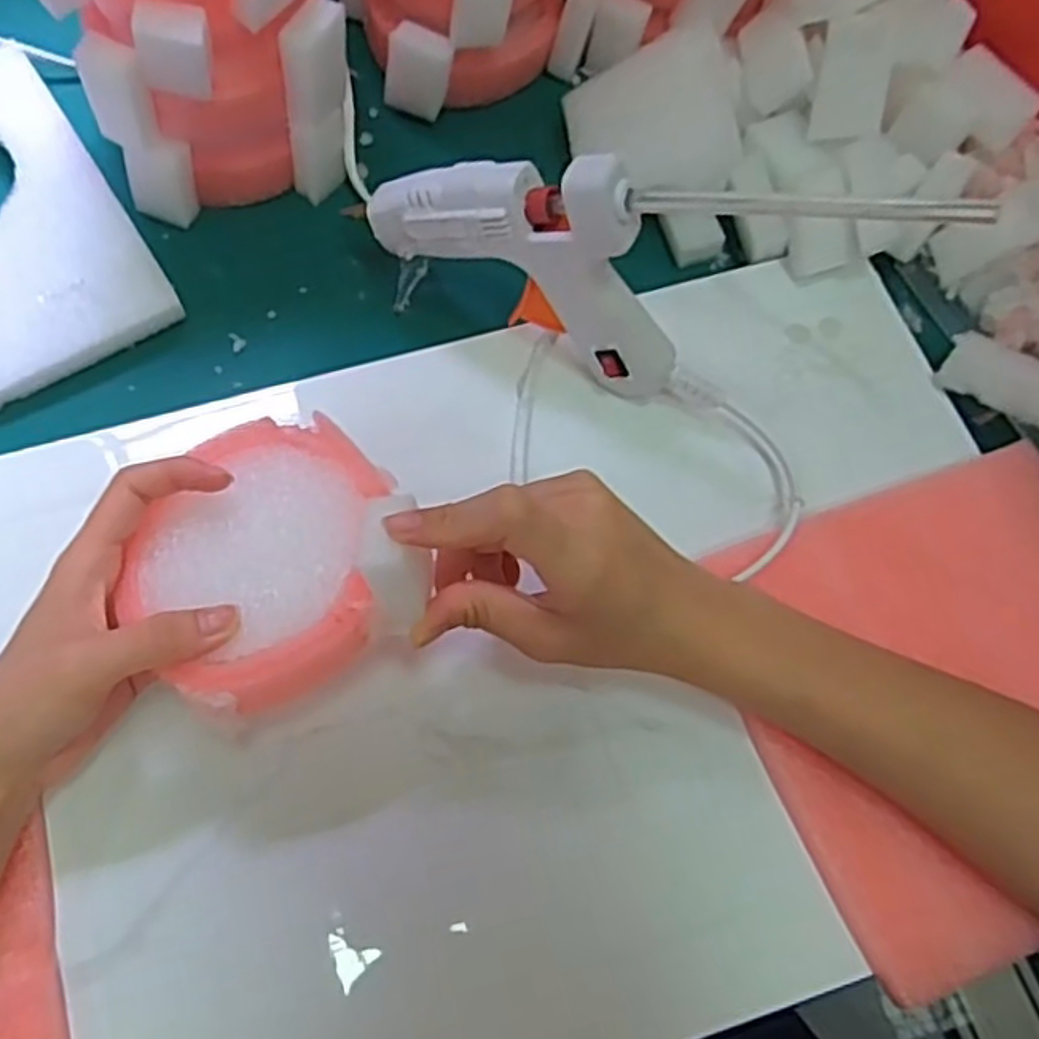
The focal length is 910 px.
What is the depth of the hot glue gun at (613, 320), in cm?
35.2
